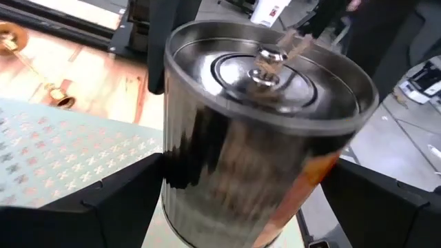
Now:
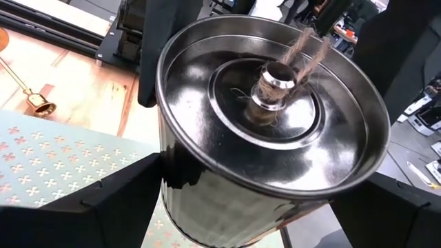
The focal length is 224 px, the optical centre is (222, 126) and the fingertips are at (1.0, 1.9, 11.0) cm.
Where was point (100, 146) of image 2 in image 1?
[120, 133]
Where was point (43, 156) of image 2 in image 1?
[69, 143]
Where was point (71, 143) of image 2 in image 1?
[93, 132]
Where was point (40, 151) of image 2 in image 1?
[66, 139]
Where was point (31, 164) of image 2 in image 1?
[59, 151]
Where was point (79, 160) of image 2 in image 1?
[102, 146]
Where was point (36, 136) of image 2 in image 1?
[62, 126]
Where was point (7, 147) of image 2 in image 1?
[38, 136]
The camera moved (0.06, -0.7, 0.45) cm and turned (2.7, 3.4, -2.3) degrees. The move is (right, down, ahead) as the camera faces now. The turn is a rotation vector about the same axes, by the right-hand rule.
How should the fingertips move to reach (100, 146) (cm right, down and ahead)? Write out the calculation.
In image 1: (120, 133)
Lens distortion: small
Without the rotation = (120, 133) rotated by (-2.7, -3.4, 2.3) degrees = (103, 139)
Disparity in y = 139 - 146 = -7 px, too small to triangulate
Estimated depth ≈ 24.3 cm
Right of the camera ≈ -13.4 cm
Down from the camera ≈ 2.2 cm
From the fingertips = (right, down, depth) - fingertips = (-13.4, 2.2, 24.3) - (1.0, 1.9, 11.0) = (-14.4, 0.3, 13.3) cm
Would closing now pinch that exact spot? no
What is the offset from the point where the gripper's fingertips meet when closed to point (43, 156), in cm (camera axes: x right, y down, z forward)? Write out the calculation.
In image 1: (69, 143)
Lens distortion: small
Without the rotation = (69, 143) rotated by (-2.7, -3.4, 2.3) degrees = (47, 148)
Disparity in y = 148 - 156 = -8 px, too small to triangulate
Estimated depth ≈ 20.7 cm
Right of the camera ≈ -16.8 cm
Down from the camera ≈ 2.8 cm
From the fingertips = (right, down, depth) - fingertips = (-16.8, 2.8, 20.7) - (1.0, 1.9, 11.0) = (-17.8, 0.9, 9.7) cm
Would closing now pinch that exact spot? no
